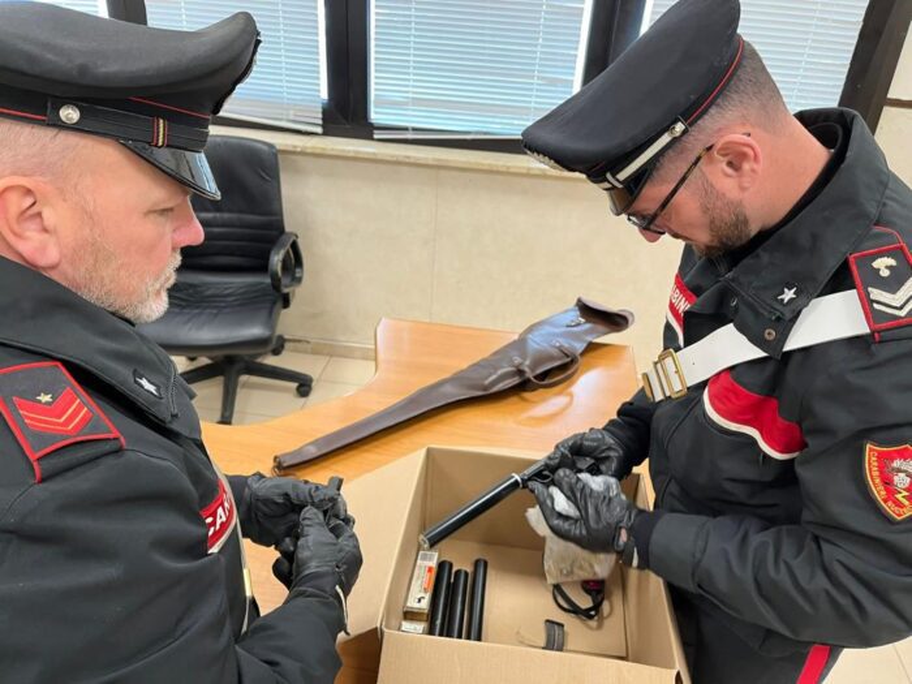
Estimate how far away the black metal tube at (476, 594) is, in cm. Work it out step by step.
Edge pixels: (480, 558), (473, 640)
Real size ≈ 15.3 cm
Size in the image = √((480 − 473)² + (640 − 558)²) = 82 px
Focal length ≈ 610 px
Distance from the camera = focal length × real size / size in the image = 610 × 15.3 / 82 = 113.8 cm
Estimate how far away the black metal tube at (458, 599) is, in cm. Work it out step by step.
Edge pixels: (461, 568), (453, 637)
Real size ≈ 12.7 cm
Size in the image = √((461 − 453)² + (637 − 568)²) = 69 px
Distance from the camera = focal length × real size / size in the image = 610 × 12.7 / 69 = 112.3 cm
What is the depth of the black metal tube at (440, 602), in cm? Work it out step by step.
Edge pixels: (445, 560), (435, 636)
Real size ≈ 13.9 cm
Size in the image = √((445 − 435)² + (636 − 560)²) = 77 px
Distance from the camera = focal length × real size / size in the image = 610 × 13.9 / 77 = 110.1 cm
